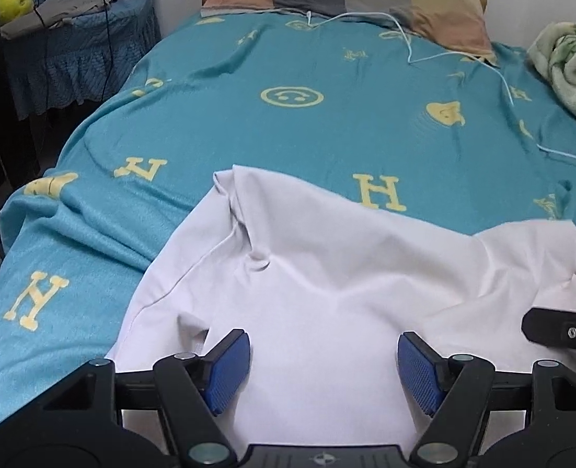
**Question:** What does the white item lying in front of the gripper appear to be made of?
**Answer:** Fabric

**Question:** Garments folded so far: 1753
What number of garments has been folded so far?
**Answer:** 1753 garments

**Question:** Depth estimate for the spot at <347, 290>, please. [inches] Format: JSON
**Answer:** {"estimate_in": 8.2}

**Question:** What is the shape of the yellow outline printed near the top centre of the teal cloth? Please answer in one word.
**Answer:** Oval

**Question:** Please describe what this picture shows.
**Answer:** A crumpled white cloth lies on a teal sheet with yellow printed designs, with black and blue gripper parts visible along the lower edge.

